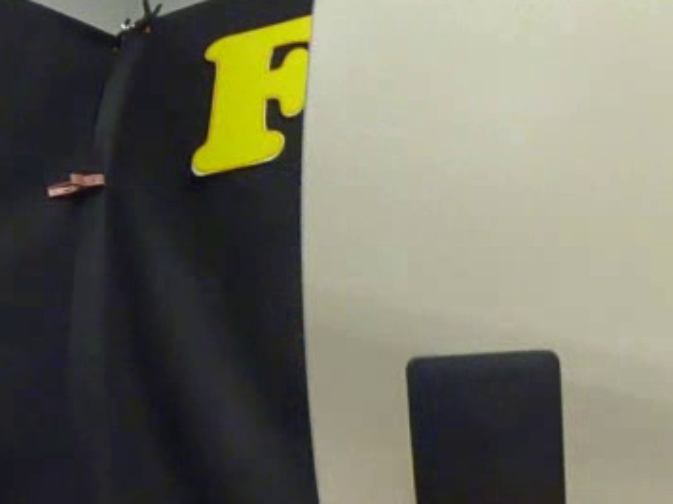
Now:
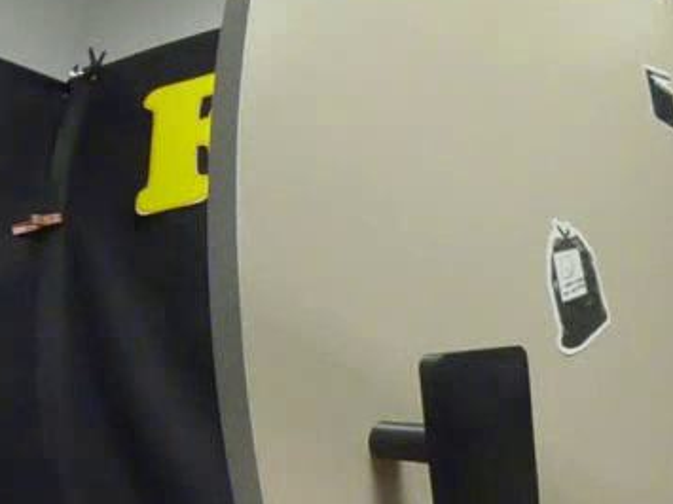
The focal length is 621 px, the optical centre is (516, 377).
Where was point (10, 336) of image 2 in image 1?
[41, 311]
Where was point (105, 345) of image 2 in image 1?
[150, 325]
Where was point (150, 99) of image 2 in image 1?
[213, 50]
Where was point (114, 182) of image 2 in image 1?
[168, 141]
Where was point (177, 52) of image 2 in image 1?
[245, 1]
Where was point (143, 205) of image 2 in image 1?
[200, 165]
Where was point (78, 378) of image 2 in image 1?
[118, 360]
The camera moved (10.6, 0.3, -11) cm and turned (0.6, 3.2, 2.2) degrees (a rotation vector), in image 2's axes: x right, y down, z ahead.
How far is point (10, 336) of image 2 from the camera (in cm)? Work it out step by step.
Same point in image 1: (41, 311)
Lens distortion: too large to triangulate
Depth: about 81.7 cm
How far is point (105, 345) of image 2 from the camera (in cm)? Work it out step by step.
Same point in image 1: (150, 325)
Lens distortion: too large to triangulate
Depth: about 90.4 cm
